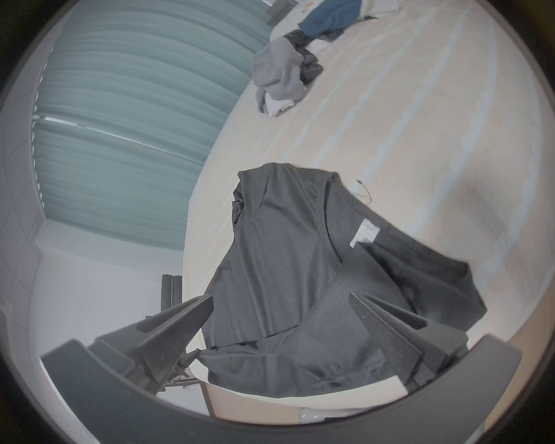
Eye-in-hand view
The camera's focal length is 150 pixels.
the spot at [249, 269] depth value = 27.4 centimeters
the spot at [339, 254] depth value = 15.7 centimeters
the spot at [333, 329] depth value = 12.8 centimeters
